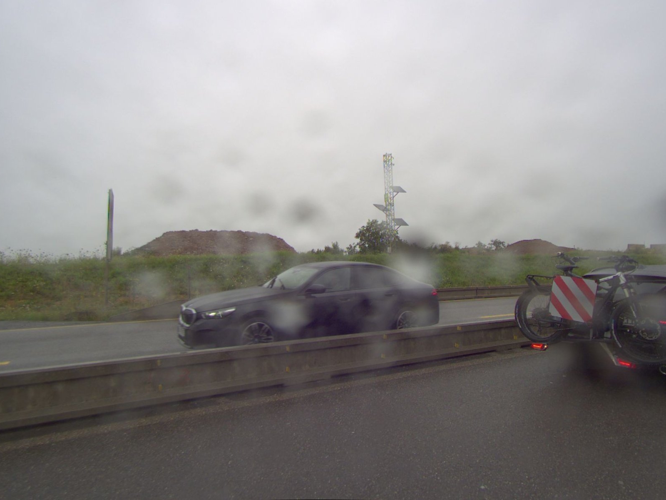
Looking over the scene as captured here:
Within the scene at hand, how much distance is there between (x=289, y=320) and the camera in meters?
6.44

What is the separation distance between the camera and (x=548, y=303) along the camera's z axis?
16.0ft

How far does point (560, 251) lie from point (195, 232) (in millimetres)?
30930

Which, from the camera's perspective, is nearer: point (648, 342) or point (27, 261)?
point (648, 342)

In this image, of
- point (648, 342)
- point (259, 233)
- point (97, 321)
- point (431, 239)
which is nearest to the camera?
point (648, 342)

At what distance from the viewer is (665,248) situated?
4905cm

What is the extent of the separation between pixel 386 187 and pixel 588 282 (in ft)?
122

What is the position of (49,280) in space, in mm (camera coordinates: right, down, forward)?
(-11773, 1218, 16623)

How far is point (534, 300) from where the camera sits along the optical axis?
16.5 feet

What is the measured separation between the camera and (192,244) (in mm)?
30272

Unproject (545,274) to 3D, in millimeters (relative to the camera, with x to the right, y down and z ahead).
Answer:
(2524, 278, 4950)

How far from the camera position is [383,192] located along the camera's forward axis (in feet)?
136

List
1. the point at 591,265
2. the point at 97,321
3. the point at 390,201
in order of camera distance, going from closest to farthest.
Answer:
the point at 591,265 → the point at 97,321 → the point at 390,201

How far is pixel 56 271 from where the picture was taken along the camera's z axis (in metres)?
17.0

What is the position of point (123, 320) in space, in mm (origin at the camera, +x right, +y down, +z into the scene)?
(-5396, 1734, 10375)

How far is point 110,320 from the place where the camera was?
403 inches

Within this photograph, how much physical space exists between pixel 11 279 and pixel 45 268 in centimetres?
149

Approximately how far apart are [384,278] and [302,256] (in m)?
15.7

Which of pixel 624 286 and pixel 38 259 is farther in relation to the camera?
pixel 38 259

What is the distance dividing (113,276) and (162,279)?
203 centimetres

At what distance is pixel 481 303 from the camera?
5155 mm

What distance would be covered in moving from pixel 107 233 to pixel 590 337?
12797 millimetres

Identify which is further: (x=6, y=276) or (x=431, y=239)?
(x=431, y=239)
